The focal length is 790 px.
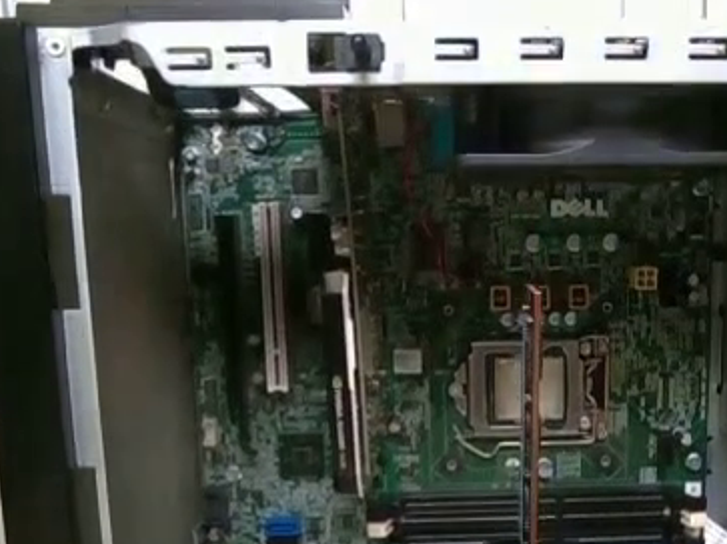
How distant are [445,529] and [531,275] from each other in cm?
12.8

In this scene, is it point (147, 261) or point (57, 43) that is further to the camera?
point (147, 261)

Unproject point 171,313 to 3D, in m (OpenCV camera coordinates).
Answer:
(-0.081, 0.018, 0.353)

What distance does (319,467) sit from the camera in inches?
14.96

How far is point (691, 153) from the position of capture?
22.0 cm

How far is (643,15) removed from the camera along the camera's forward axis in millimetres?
369

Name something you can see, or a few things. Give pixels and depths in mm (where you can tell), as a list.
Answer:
- ram [533,439]
- CPU socket [499,387]: 366 mm

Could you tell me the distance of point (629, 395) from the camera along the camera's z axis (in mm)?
364

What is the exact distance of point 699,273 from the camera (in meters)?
0.359

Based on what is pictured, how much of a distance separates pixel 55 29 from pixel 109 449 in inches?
4.61

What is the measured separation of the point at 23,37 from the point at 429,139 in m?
0.180

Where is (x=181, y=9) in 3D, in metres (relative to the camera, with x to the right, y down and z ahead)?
(-0.051, -0.075, 0.245)

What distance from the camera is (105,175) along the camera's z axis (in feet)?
0.862

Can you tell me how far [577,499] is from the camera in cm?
36.5

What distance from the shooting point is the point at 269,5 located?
24.1cm

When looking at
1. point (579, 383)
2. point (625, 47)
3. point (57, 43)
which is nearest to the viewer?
point (625, 47)

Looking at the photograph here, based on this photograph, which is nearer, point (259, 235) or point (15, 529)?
point (15, 529)

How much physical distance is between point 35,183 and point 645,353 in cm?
26.6
